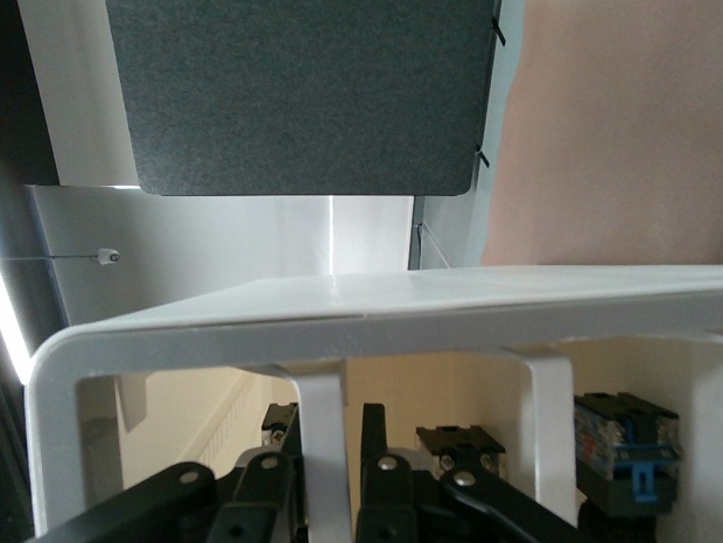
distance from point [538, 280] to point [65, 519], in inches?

7.4 in

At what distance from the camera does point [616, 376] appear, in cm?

19.6 cm

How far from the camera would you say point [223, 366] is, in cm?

11.3 cm

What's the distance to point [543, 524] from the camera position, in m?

0.093 m

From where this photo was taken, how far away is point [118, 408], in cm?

12.6 cm

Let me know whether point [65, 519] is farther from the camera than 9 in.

no

